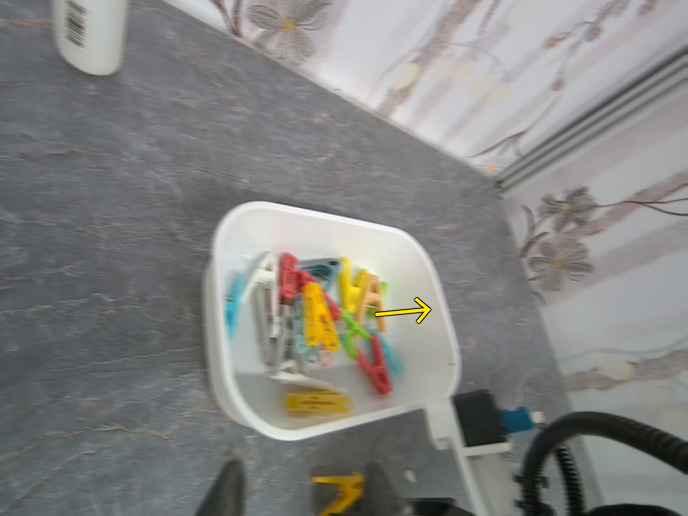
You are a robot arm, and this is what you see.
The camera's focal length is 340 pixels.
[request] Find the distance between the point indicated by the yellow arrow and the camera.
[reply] Looks like 35.2 cm.
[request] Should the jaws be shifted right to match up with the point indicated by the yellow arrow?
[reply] Yes
